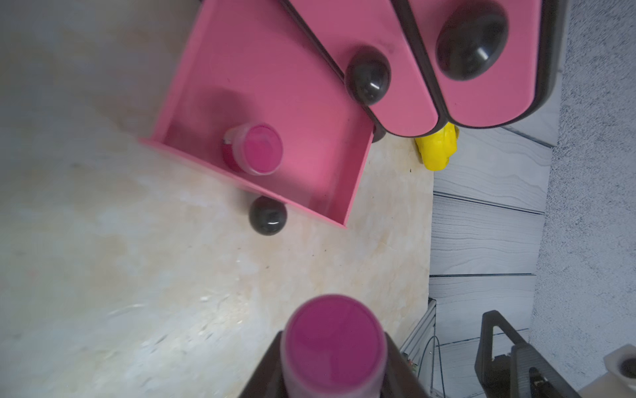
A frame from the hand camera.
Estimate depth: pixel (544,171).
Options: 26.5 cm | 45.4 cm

45.4 cm

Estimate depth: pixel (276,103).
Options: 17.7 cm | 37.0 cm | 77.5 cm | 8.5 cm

17.7 cm

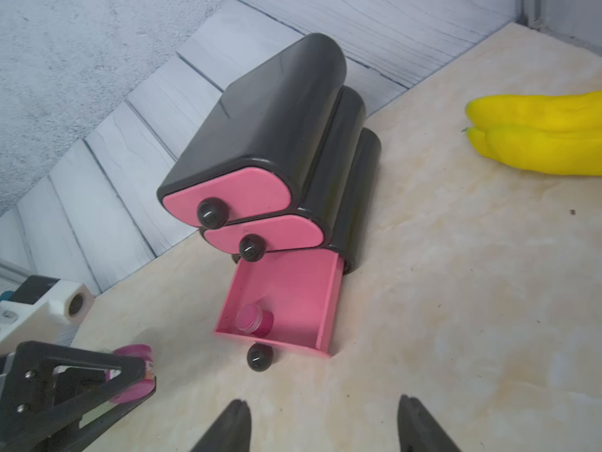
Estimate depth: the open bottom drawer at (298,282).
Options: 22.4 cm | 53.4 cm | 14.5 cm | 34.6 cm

34.6 cm

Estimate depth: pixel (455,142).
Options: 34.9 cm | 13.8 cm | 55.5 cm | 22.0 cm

34.9 cm

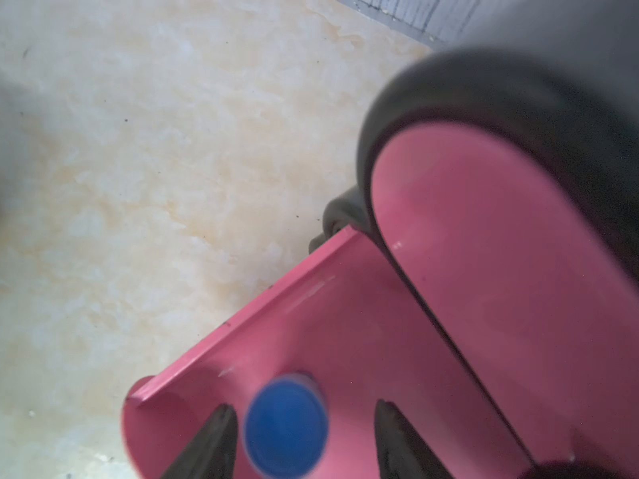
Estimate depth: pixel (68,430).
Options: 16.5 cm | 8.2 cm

16.5 cm

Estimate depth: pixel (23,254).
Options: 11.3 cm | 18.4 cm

18.4 cm

